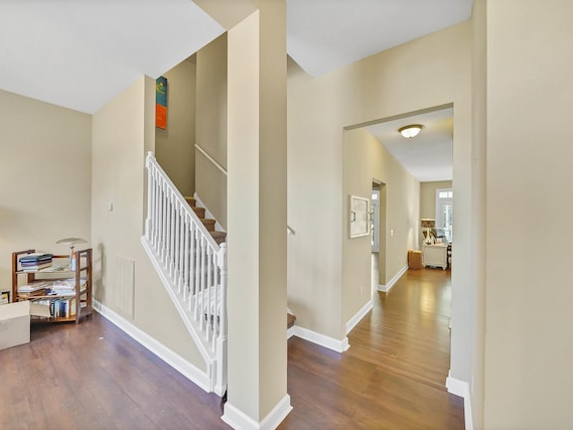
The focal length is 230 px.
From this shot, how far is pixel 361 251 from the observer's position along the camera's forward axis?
3127 mm

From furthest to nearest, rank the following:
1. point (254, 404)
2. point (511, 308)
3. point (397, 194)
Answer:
point (397, 194) → point (254, 404) → point (511, 308)

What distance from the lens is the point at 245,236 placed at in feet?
4.76

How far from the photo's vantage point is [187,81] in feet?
13.9

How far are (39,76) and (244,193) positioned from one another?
3.00 m

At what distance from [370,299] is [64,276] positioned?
4431 millimetres

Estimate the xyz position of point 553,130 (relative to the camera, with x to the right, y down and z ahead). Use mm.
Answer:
(936, -296, 782)

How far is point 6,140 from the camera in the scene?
2.92 metres

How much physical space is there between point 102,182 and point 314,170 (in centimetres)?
289

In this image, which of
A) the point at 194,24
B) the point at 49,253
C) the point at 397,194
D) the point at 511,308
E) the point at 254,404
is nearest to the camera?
the point at 511,308

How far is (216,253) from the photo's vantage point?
70.4 inches

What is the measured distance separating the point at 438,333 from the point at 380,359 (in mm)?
994

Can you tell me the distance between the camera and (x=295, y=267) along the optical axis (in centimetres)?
274

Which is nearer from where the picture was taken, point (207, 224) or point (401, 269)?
point (207, 224)

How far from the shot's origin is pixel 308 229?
2618mm

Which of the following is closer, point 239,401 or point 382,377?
point 239,401

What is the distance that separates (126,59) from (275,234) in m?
2.30

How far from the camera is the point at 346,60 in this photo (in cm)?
224

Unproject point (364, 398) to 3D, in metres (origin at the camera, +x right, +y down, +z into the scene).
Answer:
(0.59, 1.38, 1.72)

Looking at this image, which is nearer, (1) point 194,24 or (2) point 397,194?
(1) point 194,24

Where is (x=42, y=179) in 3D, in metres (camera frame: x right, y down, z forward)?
(-3.19, -0.46, 3.14)

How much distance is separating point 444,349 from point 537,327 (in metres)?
1.95

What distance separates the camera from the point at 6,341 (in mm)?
2380
